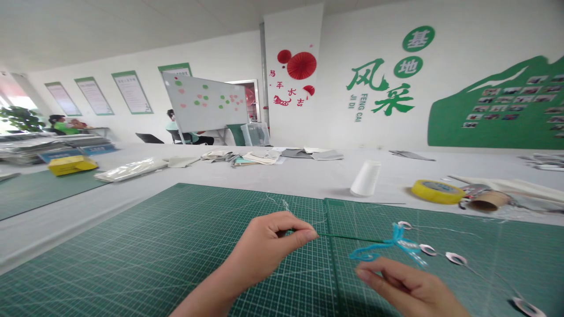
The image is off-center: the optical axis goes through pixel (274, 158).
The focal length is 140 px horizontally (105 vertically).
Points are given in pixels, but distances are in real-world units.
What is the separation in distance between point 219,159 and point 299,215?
0.729 meters

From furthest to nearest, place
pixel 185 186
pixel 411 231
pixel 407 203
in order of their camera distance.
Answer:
1. pixel 185 186
2. pixel 407 203
3. pixel 411 231

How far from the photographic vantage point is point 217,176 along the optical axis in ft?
2.272

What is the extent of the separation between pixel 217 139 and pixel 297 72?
3.268 meters

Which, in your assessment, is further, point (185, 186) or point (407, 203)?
point (185, 186)

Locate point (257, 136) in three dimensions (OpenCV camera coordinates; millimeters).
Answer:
(-339, -580, 2756)

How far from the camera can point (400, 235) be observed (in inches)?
5.45

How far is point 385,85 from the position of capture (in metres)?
2.391

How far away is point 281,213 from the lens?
0.687 feet

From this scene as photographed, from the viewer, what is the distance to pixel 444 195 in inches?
17.56

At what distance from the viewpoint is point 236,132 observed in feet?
8.696

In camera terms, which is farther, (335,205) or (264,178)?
(264,178)

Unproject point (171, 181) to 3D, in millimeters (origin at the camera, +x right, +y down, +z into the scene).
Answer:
(-502, 151, 665)

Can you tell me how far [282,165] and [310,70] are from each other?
2436mm

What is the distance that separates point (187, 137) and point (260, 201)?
11.820ft

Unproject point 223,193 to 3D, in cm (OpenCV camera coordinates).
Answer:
(-19.4, 18.2, 52.1)

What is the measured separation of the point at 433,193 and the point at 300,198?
1.470 feet

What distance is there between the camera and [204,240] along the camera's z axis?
32.5 centimetres

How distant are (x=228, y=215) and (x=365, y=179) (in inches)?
18.14

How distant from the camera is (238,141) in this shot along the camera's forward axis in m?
2.709

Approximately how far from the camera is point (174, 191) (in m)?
0.563

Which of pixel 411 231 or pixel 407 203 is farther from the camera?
pixel 407 203

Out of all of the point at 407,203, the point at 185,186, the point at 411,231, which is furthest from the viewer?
the point at 185,186
